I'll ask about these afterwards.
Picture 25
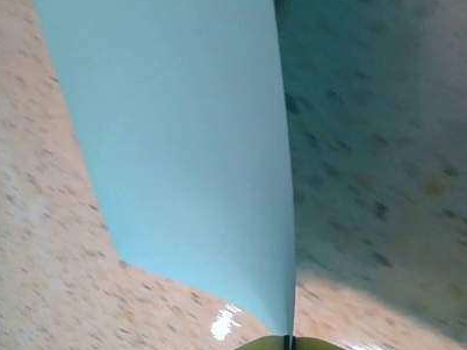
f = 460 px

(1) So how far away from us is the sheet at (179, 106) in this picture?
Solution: roughly 11.0 cm
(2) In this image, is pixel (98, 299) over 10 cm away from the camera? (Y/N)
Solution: Y
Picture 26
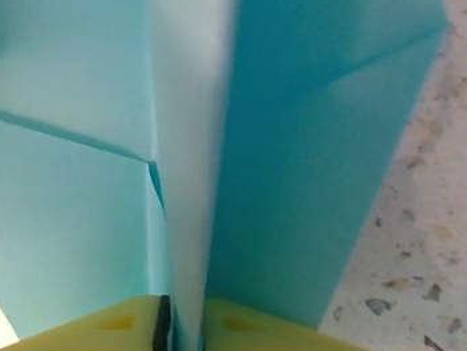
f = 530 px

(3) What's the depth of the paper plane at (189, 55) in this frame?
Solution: roughly 9.1 cm
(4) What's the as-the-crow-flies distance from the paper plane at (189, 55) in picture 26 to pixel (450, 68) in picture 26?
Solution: roughly 4.4 cm
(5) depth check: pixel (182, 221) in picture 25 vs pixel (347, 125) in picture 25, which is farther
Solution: pixel (182, 221) in picture 25
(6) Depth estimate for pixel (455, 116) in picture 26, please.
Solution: roughly 9.3 cm
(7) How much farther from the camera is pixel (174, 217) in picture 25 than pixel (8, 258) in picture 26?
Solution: 2.3 cm
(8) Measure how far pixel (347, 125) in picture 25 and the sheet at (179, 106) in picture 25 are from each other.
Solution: roughly 4.1 cm
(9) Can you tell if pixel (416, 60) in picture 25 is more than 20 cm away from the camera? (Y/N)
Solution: N
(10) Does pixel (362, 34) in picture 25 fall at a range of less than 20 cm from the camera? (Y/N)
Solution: Y
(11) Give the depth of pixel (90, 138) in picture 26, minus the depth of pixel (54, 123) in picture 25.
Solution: -6.1 cm
